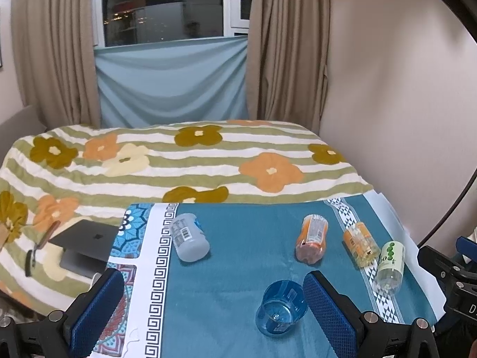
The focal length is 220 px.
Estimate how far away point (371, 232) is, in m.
0.431
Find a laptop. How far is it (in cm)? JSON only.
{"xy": [87, 242], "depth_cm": 56.9}
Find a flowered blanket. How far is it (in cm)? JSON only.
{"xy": [66, 174], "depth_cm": 89.2}
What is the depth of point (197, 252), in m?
0.378
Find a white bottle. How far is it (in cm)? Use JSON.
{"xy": [192, 245], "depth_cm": 36.3}
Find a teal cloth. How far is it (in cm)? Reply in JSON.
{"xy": [215, 352], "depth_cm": 27.5}
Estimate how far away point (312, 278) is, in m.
0.100
